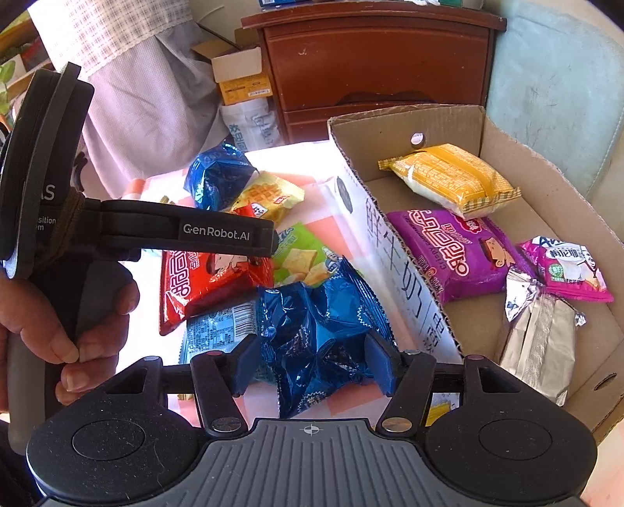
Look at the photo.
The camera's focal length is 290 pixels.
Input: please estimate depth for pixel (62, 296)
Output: ~9.2 centimeters
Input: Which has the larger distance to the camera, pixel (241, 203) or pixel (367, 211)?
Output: pixel (241, 203)
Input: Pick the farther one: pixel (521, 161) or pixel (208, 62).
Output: pixel (208, 62)
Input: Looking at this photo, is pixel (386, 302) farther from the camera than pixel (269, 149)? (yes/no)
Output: no
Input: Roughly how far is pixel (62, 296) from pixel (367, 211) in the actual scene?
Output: ~19.2 centimeters
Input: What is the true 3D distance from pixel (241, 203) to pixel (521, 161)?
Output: ~29.6 centimeters
